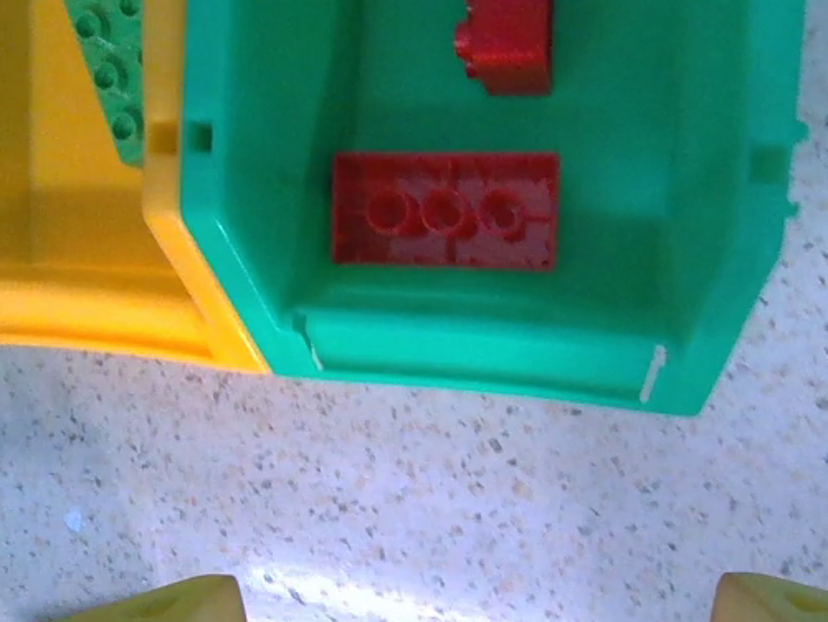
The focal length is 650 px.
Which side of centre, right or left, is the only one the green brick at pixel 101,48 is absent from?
right
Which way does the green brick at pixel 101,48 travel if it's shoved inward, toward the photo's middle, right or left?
right
